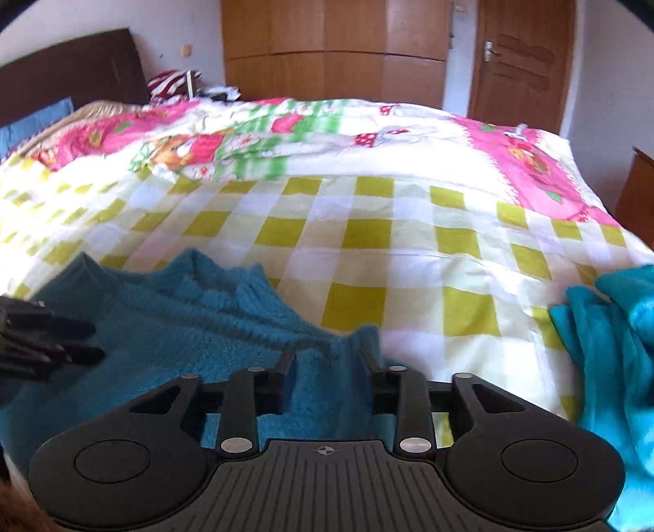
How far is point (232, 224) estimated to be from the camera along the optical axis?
39.5 cm

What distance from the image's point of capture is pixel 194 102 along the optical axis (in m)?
1.085

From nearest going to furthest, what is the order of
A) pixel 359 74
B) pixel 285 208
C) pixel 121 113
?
1. pixel 285 208
2. pixel 121 113
3. pixel 359 74

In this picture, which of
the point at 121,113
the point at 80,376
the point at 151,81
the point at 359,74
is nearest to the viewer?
the point at 80,376

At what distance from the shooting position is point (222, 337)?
0.254 m

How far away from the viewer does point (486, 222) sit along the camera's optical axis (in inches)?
14.98

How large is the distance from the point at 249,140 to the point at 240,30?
1.974 metres

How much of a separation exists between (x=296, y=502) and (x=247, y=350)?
21.0 centimetres

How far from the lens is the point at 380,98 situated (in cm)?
180.5

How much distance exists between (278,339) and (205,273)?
0.409 feet

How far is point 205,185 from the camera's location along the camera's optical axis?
1.607ft

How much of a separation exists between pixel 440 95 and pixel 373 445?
2234mm

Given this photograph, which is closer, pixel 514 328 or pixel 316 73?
pixel 514 328

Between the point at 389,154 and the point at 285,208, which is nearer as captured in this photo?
the point at 285,208

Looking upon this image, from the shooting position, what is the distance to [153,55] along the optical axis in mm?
1216

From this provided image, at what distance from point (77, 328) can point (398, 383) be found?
298 mm

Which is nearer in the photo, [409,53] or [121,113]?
[121,113]

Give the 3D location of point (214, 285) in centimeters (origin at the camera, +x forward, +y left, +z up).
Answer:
(29.9, 11.5, -0.2)

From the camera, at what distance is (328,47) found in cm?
162.4

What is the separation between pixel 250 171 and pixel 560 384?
1.779 ft

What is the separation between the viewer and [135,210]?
43.9cm

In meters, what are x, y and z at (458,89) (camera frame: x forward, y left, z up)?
(1.978, -1.094, 1.606)

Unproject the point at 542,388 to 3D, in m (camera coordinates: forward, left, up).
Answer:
(0.201, -0.183, -0.089)
